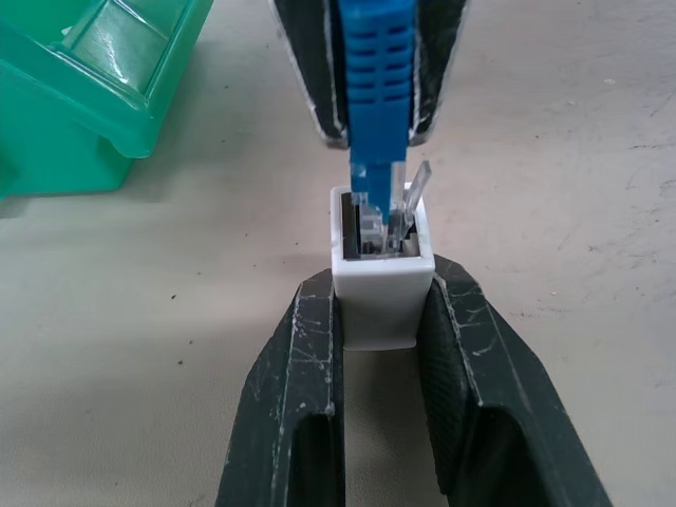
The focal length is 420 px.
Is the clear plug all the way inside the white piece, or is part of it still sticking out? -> Part of the clear plug is still sticking out of the white piece.
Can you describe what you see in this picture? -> Black gripper jaws hold a small white coupler while a clear plug with a blue boot, held by another dark gripper, meets its opening above a pale surface, with a green plastic bin at the upper left.
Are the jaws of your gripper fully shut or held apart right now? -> Held apart, around an object
I need to know which is nearer the camera, the white coupler seen at (382, 296) or the spot at pixel (329, 418). -> The spot at pixel (329, 418)
Range to the spot at pixel (426, 261)? -> 0.075 metres
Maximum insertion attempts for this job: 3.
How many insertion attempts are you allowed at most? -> I am allowed at most 3 insertion attempts.
